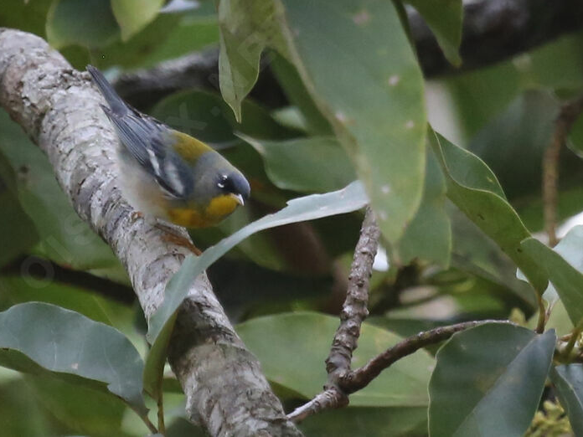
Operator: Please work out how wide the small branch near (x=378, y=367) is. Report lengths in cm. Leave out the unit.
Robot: 0.7
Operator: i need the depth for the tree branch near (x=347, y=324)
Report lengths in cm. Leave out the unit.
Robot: 71.8
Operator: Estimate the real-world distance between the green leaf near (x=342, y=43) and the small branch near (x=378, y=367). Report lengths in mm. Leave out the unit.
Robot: 171
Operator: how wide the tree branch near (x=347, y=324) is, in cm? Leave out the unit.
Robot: 1.0
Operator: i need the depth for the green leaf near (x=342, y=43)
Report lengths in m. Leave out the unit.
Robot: 0.609
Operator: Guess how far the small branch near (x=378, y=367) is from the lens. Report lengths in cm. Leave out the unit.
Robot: 68.2
